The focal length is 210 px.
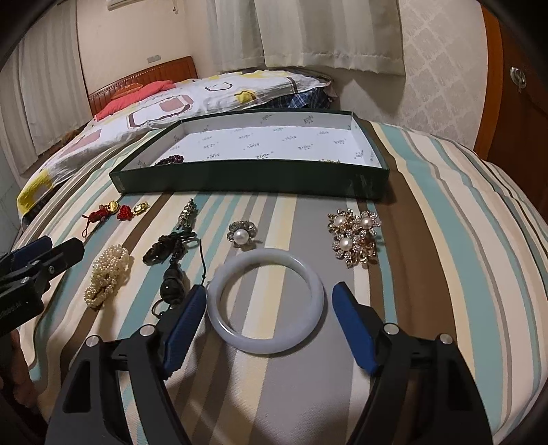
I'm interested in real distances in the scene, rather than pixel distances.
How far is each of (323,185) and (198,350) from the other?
16.3cm

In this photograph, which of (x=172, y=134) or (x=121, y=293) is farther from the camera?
(x=172, y=134)

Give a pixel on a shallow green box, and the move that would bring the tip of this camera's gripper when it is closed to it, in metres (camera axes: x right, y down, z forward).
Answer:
[253,180], offset (-0.014, -0.087, 0.062)

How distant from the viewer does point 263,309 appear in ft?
0.39

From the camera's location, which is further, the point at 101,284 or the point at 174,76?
the point at 174,76

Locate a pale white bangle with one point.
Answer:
[265,305]

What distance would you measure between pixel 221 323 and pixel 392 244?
13.2 centimetres

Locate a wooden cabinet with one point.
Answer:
(513,103)

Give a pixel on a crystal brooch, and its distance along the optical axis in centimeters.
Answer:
(187, 212), 17.8 centimeters

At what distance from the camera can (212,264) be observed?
145 millimetres

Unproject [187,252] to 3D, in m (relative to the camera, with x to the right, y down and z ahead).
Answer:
(-0.063, 0.014, 0.155)

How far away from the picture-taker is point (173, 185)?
213mm

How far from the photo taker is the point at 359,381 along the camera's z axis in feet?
0.27

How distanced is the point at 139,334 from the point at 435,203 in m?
0.26

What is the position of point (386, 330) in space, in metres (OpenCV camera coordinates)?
(0.048, 0.038, 0.068)

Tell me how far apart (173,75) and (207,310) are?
9.331 feet

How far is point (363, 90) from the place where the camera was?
0.70 metres

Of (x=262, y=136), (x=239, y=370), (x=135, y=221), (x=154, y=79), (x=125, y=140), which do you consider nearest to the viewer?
(x=239, y=370)

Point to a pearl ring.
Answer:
(241, 234)

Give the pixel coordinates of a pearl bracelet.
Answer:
(108,274)

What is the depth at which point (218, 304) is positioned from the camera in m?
0.12

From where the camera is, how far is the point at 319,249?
14.6cm

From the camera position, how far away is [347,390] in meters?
0.08
